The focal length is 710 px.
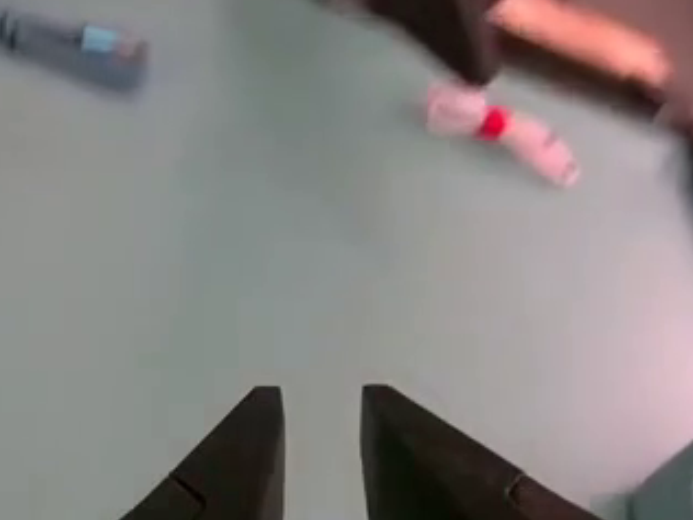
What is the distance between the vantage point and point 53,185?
32.5 cm

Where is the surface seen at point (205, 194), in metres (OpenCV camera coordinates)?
(-0.073, -0.034, 0.363)

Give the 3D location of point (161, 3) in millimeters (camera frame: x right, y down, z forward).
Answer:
(-115, -159, 440)

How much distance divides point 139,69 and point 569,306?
0.282 meters

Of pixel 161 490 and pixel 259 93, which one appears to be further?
pixel 259 93

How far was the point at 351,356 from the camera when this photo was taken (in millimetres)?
340

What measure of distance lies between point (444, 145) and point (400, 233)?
0.323 ft

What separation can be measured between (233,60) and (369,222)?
0.134 m

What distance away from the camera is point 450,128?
49.4cm

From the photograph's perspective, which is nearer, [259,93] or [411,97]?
[259,93]

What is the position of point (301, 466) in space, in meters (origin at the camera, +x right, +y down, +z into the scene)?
(-0.019, 0.086, 0.293)

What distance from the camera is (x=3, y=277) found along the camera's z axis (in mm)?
284

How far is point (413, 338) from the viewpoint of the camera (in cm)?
36.4

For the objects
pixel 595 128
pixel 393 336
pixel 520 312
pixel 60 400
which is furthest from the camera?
pixel 595 128

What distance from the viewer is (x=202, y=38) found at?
43.7cm

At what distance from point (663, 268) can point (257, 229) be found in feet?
0.957

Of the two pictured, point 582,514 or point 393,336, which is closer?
point 582,514

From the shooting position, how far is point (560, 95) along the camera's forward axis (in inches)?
22.94

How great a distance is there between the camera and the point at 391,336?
1.179ft

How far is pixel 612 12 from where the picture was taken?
305.8cm

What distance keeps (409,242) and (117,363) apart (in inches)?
7.33

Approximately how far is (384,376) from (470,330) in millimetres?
67

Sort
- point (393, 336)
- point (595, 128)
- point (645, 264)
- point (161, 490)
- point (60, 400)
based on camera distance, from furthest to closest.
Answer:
point (595, 128) → point (645, 264) → point (393, 336) → point (60, 400) → point (161, 490)
